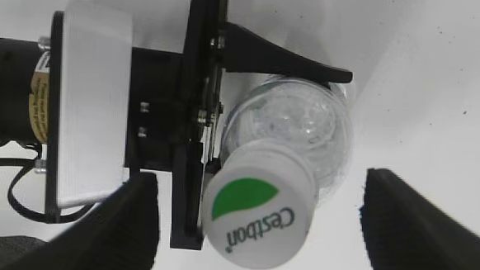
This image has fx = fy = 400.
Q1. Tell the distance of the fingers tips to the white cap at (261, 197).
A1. Something like 1.9 centimeters.

